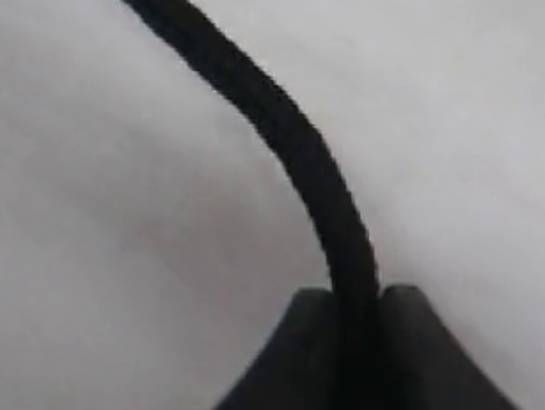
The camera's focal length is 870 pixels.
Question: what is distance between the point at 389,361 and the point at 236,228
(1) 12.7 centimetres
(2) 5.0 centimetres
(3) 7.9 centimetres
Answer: (3)

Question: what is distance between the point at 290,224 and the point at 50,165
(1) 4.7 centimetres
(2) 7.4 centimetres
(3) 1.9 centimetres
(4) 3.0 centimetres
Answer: (1)

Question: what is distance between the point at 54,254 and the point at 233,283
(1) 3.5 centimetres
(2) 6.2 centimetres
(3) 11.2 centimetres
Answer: (1)

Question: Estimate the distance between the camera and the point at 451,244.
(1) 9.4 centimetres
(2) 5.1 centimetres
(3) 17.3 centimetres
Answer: (3)

